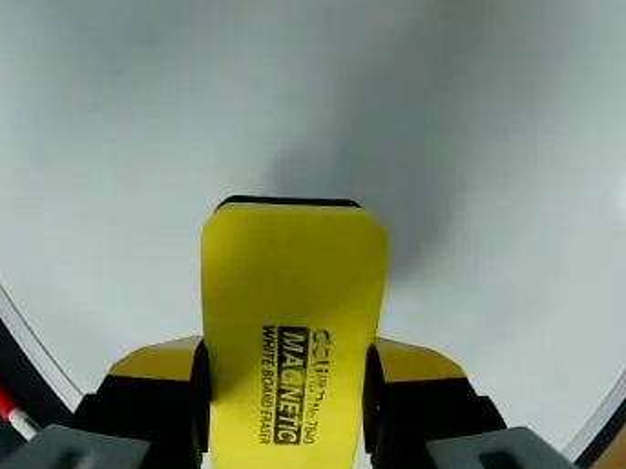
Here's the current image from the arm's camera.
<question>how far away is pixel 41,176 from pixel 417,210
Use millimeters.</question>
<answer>207</answer>
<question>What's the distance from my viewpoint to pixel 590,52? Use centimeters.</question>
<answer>16.8</answer>
